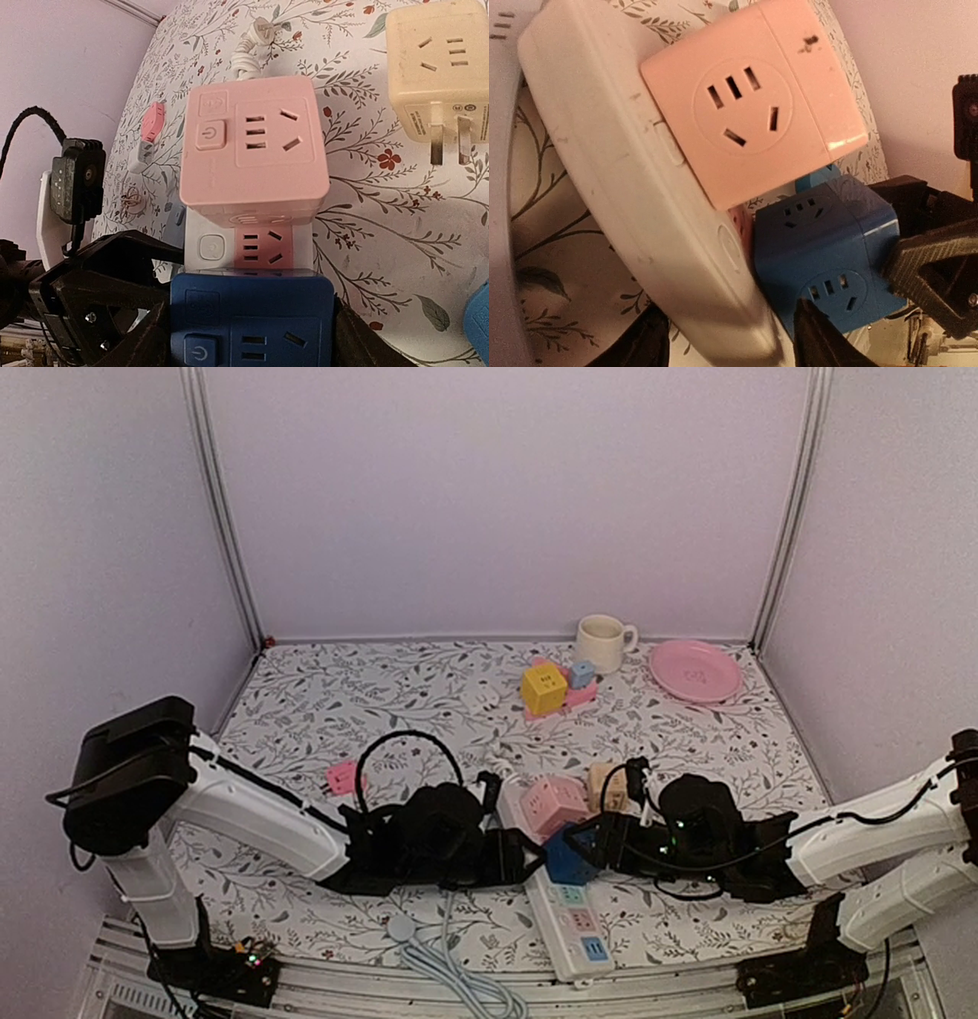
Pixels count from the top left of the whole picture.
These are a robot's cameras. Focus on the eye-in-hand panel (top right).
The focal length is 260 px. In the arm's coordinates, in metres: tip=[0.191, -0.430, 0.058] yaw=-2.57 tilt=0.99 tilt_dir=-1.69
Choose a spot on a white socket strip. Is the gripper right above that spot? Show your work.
White socket strip: pixel (604, 168)
Where the gripper would land: (732, 311)
Error right in the picture ≈ -0.053 m
Error up in the picture ≈ 0.046 m
Picture right, in the arm's axes = (cos(yaw), sin(yaw)) = (cos(-2.57), sin(-2.57)) = (-0.841, -0.541)
Picture up, in the arm's axes = (-sin(yaw), cos(yaw)) = (0.541, -0.841)
Move = error right × picture right + error up × picture up = -0.053 × (-0.841, -0.541) + 0.046 × (0.541, -0.841) = (0.069, -0.010) m
Target = tip + move = (0.191, -0.430) + (0.069, -0.010) = (0.260, -0.440) m
Distance to move = √(0.069² + (-0.010)²) = 0.070 m
Lined up (within 0.02 m)? 0.070 ≥ 0.02, so no
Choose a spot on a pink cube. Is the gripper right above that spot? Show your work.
Pink cube: pixel (749, 99)
Where the gripper would land: (732, 311)
Error right in the picture ≈ -0.021 m (measured parallel to the ground, though from here the point appears right of the landing spot)
Error up in the picture ≈ 0.068 m
Picture right, in the arm's axes = (cos(yaw), sin(yaw)) = (cos(-2.57), sin(-2.57)) = (-0.841, -0.541)
Picture up, in the arm's axes = (-sin(yaw), cos(yaw)) = (0.541, -0.841)
Move = error right × picture right + error up × picture up = -0.021 × (-0.841, -0.541) + 0.068 × (0.541, -0.841) = (0.054, -0.046) m
Target = tip + move = (0.191, -0.430) + (0.054, -0.046) = (0.245, -0.476) m
Distance to move = √(0.054² + (-0.046)²) = 0.071 m
Lined up (within 0.02 m)? 0.071 ≥ 0.02, so no
